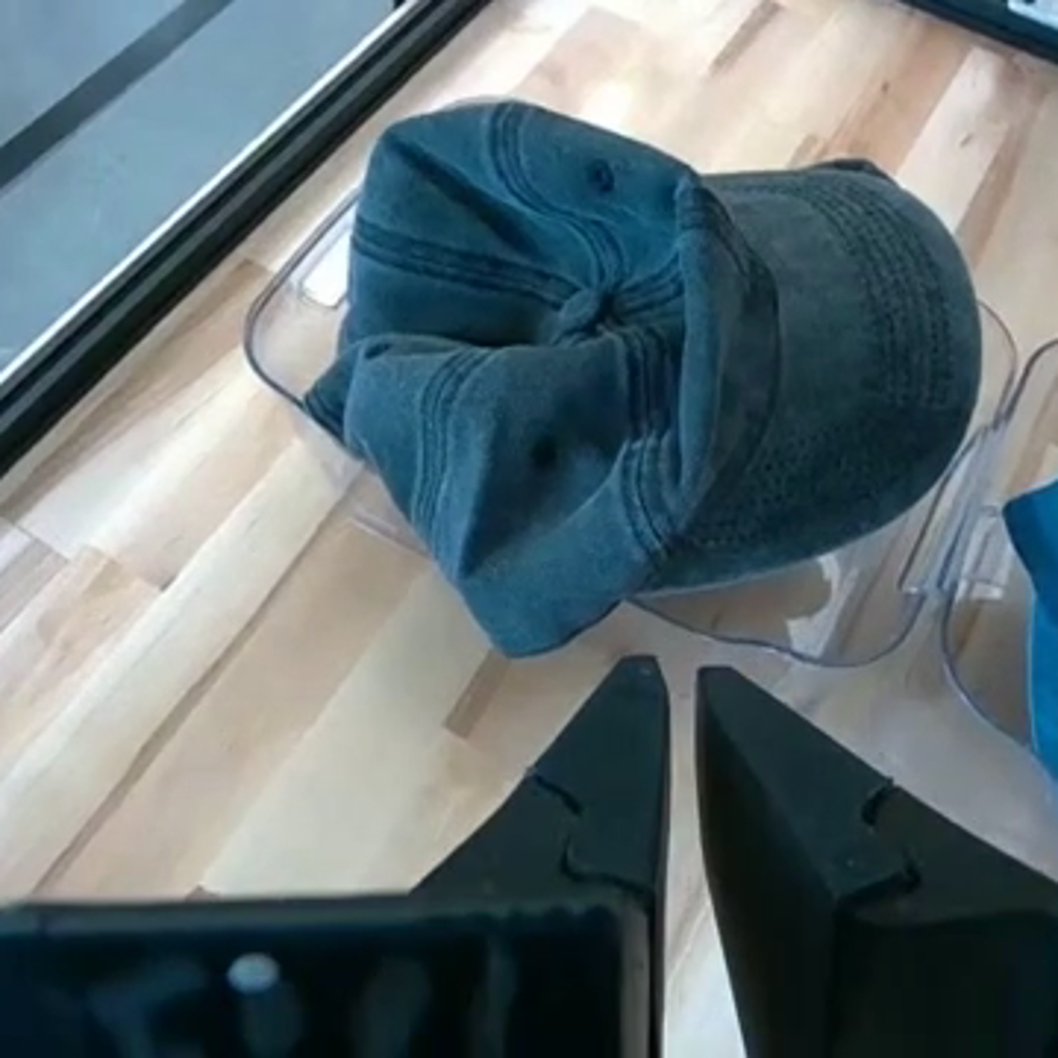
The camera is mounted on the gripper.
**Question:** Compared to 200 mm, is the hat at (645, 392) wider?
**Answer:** no

